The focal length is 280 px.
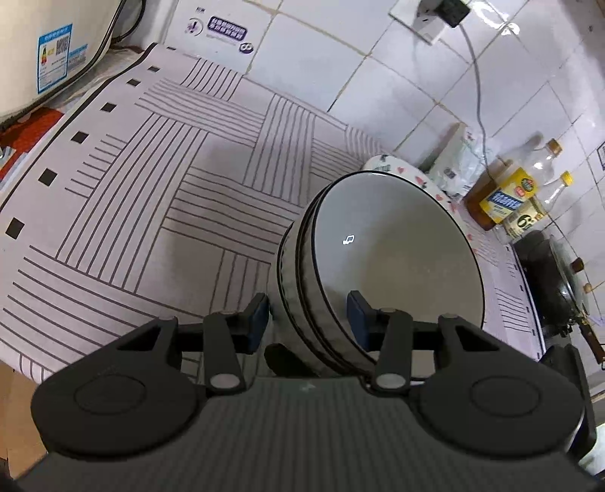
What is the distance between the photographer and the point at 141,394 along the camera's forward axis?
1.95 inches

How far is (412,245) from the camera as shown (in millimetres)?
189

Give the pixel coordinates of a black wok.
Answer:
(553, 276)

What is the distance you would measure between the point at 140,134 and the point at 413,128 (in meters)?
0.430

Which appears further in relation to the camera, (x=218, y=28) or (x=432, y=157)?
(x=432, y=157)

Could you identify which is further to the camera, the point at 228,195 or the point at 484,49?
the point at 484,49

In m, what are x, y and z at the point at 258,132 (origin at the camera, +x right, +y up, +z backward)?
(-0.057, 0.125, -0.327)

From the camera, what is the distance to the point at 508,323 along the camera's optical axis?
39.2cm

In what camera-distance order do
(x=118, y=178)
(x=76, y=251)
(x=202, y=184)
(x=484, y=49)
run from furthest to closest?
(x=484, y=49), (x=202, y=184), (x=118, y=178), (x=76, y=251)

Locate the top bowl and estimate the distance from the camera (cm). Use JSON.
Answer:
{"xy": [392, 260], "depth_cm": 19.2}

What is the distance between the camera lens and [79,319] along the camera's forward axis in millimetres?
137

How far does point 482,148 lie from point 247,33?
1.462 ft

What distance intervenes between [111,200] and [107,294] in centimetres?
8.1

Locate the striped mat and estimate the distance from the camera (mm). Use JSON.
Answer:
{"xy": [151, 188], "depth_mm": 217}

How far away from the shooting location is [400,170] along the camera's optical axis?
36.4 cm

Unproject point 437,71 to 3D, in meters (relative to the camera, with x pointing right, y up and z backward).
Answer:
(0.212, 0.262, -0.364)

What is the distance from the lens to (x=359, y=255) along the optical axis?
0.190 metres

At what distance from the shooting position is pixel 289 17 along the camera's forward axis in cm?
31.5

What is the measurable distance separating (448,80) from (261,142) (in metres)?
0.327

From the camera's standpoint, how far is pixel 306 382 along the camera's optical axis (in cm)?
6.1
